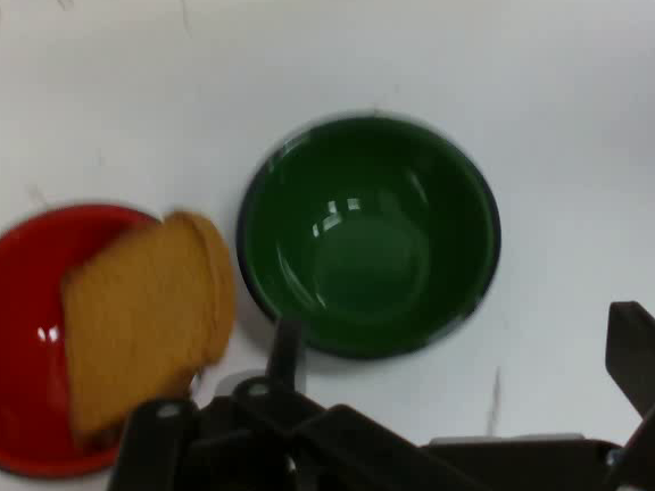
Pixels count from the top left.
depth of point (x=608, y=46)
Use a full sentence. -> The range from the camera to point (x=608, y=46) is 20.2 in.
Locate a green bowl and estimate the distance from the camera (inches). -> (x=370, y=234), 17.3 in
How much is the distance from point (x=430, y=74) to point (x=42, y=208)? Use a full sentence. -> A string stretched from point (x=430, y=74) to point (x=42, y=208) would measure 11.3 in.
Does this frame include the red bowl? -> Yes.
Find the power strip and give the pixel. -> This photo doesn't show any power strip.
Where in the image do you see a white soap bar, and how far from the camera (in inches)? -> There isn't a white soap bar in this view.
